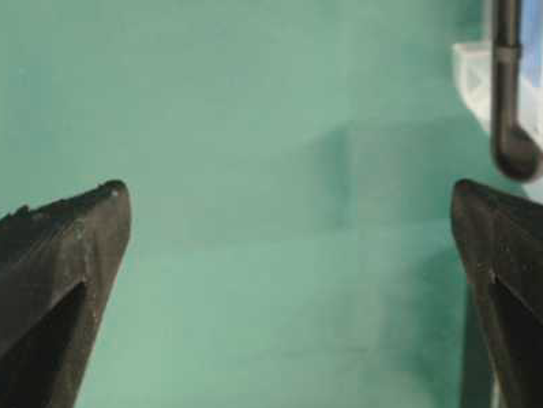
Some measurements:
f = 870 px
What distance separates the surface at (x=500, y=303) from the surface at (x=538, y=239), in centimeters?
It's about 2.0 centimeters.
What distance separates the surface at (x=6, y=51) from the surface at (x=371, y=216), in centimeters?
It's about 18.5 centimeters.
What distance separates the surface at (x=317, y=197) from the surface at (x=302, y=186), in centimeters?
It's about 0.9 centimeters.
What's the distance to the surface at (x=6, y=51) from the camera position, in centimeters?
It's roughly 37.0 centimeters from the lens.
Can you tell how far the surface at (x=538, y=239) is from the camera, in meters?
It's about 0.125 meters away.
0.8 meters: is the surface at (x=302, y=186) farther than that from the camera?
no
